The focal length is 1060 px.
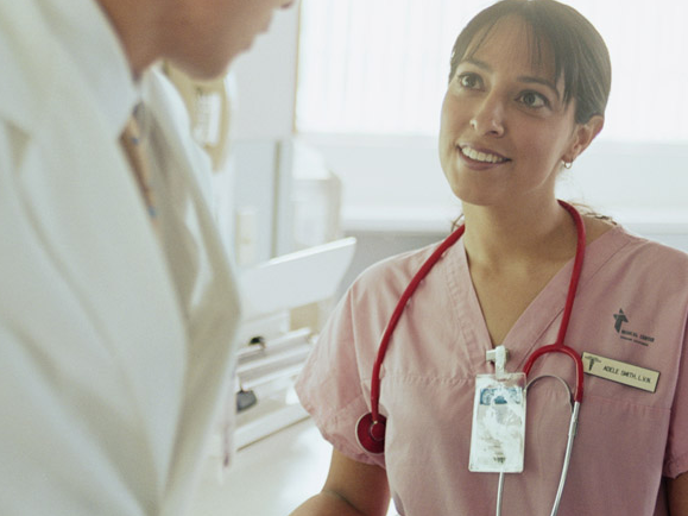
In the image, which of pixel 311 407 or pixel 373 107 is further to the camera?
pixel 373 107

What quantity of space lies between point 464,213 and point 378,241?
8.28ft

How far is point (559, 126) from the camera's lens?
1364 mm

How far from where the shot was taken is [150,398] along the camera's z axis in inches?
23.4

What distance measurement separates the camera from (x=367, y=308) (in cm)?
147

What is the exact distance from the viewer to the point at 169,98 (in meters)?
0.74

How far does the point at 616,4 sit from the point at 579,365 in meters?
3.29

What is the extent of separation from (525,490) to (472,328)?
8.7 inches

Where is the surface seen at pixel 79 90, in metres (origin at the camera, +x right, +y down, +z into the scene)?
(-0.14, -0.09, 0.57)

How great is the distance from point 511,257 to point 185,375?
2.72ft

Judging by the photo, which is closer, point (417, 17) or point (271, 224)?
point (271, 224)

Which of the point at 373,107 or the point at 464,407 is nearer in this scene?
the point at 464,407

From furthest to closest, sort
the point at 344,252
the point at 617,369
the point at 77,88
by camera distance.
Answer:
1. the point at 344,252
2. the point at 617,369
3. the point at 77,88

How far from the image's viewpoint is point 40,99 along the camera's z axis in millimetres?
568

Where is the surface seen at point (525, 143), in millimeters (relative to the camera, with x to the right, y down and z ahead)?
(233, -147, 1343)

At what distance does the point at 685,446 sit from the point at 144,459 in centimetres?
86

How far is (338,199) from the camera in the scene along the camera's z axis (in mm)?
2428

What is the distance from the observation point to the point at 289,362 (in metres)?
1.96

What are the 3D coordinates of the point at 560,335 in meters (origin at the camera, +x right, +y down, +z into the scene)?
(0.27, 0.10, 1.32)

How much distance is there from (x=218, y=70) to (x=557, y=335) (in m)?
0.81

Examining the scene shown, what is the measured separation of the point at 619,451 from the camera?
1.27 m

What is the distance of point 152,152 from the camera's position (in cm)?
73

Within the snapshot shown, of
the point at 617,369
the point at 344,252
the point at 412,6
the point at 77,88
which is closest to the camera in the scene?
the point at 77,88
